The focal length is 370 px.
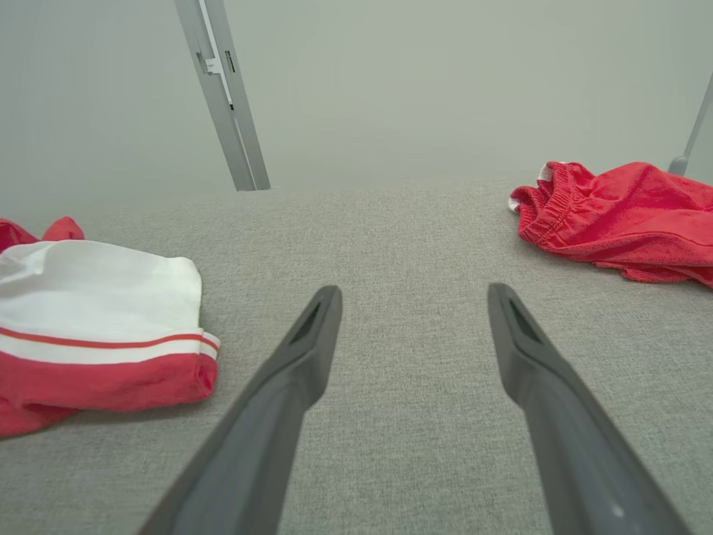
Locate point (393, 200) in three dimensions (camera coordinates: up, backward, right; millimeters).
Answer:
(73, -400, 40)

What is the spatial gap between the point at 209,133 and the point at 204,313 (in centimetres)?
60.2

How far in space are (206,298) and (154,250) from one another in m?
0.107

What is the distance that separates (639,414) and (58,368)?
0.305 m

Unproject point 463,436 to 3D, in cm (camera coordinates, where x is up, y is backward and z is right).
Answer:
(-8.6, -18.1, 5.4)

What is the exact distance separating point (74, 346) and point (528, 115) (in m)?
0.808

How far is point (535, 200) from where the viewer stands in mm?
311

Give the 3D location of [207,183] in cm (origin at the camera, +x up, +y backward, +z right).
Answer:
(17.9, -82.1, -31.5)

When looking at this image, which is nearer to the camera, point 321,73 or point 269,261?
point 269,261

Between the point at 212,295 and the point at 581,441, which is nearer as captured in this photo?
the point at 581,441

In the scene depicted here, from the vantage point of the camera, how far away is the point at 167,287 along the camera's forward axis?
0.853 ft

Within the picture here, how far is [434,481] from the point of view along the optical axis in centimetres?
16.8

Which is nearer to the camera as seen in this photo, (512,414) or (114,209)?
(512,414)

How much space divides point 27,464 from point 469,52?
78.5 centimetres

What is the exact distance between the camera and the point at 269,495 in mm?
63

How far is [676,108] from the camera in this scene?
0.711 metres

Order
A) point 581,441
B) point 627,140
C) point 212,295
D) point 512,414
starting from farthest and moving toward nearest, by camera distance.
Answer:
point 627,140 → point 212,295 → point 512,414 → point 581,441

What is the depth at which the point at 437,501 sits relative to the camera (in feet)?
0.531

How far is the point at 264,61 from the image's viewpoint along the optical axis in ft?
2.247

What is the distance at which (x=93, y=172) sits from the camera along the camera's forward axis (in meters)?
0.810

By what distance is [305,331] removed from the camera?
0.306 ft

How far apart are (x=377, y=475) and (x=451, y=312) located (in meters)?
0.113

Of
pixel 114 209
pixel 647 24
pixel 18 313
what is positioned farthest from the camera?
pixel 647 24
